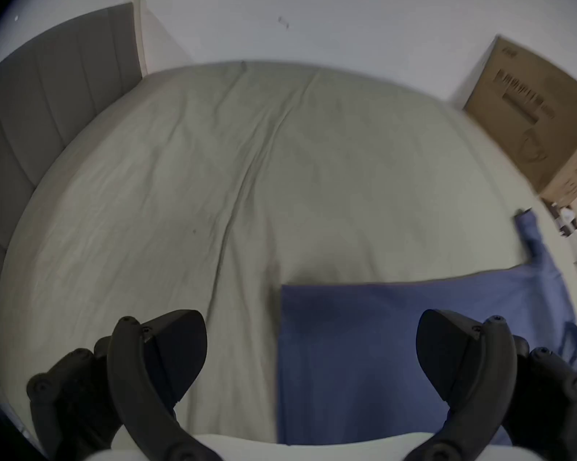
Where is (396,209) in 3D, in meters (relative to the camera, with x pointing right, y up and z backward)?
(0.134, 0.025, -0.233)

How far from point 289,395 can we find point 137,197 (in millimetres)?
272

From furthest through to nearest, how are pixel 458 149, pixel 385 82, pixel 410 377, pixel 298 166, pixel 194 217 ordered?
pixel 385 82, pixel 458 149, pixel 298 166, pixel 194 217, pixel 410 377

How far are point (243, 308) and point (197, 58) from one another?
90.2 cm

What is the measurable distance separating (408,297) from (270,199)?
179 mm

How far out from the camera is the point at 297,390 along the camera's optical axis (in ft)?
0.42

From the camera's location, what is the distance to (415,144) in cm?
33.1

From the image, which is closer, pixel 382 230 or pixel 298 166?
pixel 382 230

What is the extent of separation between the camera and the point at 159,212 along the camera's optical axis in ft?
0.69

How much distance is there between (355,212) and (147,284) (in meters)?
0.23

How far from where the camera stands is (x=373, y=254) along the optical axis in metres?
0.20

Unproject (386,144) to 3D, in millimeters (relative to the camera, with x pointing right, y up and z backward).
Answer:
(171, 153, -315)

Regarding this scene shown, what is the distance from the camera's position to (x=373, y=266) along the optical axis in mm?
191

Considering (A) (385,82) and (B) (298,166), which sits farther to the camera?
(A) (385,82)

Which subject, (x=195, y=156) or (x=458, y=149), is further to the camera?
(x=458, y=149)

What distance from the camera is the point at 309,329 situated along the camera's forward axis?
157 mm

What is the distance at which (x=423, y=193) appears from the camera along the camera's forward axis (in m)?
0.25

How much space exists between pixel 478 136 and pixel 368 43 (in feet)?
1.77

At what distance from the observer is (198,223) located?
0.679ft

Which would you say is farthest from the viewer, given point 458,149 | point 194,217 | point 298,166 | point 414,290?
point 458,149

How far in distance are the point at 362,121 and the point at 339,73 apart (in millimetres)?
401

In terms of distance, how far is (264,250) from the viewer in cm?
19.5

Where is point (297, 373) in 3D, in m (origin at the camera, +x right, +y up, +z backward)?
(0.004, -0.112, -0.137)
